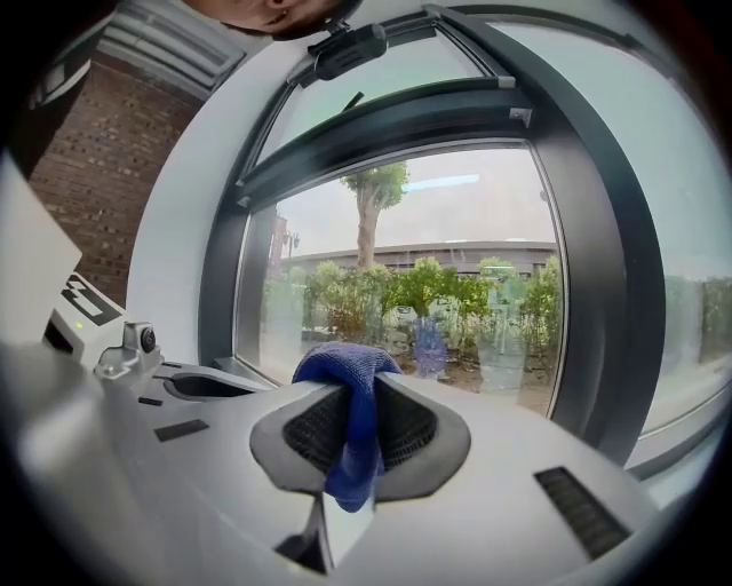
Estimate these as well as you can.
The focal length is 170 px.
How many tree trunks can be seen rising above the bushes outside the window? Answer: One tree trunk
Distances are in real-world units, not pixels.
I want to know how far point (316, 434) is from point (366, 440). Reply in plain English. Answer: From point (316, 434) to point (366, 440) it is 0.041 m.
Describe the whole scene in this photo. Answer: A wide fisheye view looks over a silver-grey device with black parts towards a dark-framed window, with something blue and fabric-like held in front of it. Outside there are green bushes, a tree and a pale sky. A brick wall is on the left, and part of a person's face shows at the top.
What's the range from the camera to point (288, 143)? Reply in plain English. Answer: Measured from the camera, point (288, 143) is 0.355 m away.
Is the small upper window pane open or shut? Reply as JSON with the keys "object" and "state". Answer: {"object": "upper window pane", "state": "open"}
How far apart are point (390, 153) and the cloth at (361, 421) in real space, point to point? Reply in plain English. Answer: Measured point to point, point (390, 153) and the cloth at (361, 421) are 0.432 m apart.
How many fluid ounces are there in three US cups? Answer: Three US cups hold 24 US fluid ounces.
